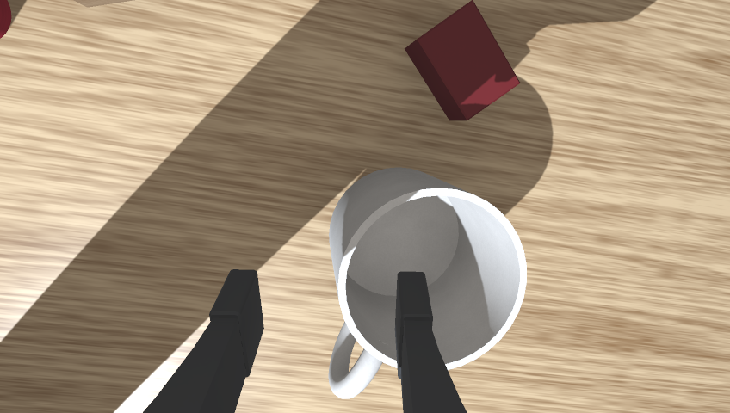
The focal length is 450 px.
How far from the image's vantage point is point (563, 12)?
0.247 metres

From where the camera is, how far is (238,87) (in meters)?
0.233

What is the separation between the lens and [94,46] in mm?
222

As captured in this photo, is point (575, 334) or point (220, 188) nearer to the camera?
point (220, 188)

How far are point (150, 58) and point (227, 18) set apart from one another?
0.043m

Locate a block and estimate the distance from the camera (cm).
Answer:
(462, 64), 21.5 cm

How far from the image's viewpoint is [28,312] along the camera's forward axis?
241 mm

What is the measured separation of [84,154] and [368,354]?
174 mm

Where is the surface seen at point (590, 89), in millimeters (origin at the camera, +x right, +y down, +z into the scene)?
(127, -67, 256)

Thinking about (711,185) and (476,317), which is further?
(711,185)

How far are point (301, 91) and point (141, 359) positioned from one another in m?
0.173

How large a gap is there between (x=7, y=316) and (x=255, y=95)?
0.176 meters

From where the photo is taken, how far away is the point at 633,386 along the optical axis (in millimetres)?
297

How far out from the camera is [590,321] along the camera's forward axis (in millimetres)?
284

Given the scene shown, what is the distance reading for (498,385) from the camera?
11.19 inches

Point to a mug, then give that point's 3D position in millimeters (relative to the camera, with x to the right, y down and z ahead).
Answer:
(429,242), at (36, 20, 257)

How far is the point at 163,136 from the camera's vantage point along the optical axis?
233 millimetres

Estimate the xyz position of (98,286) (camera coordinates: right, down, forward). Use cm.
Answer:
(-14.3, 4.3, 24.3)

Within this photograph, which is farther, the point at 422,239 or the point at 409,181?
the point at 422,239
